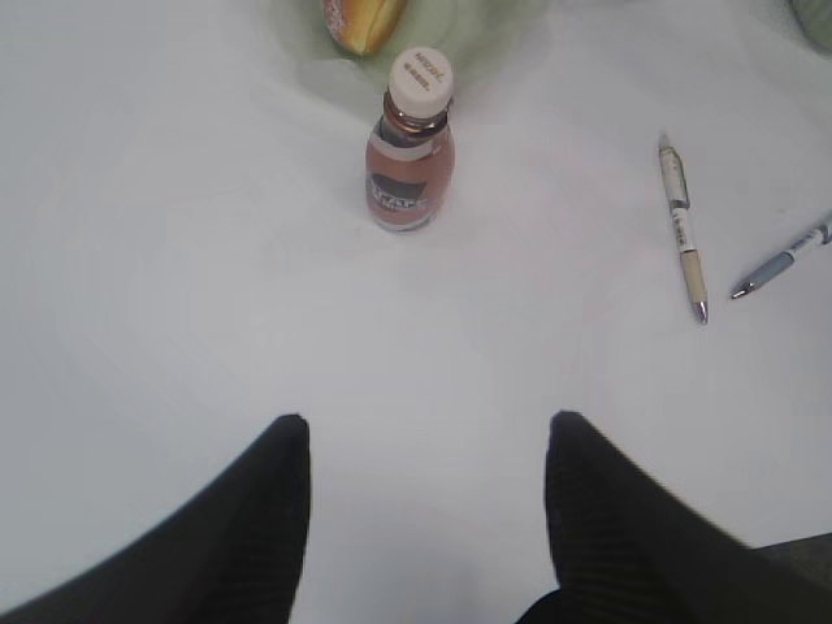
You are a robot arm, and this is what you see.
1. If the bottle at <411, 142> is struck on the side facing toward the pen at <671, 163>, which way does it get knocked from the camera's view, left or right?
left
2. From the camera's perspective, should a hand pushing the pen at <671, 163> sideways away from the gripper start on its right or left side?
left
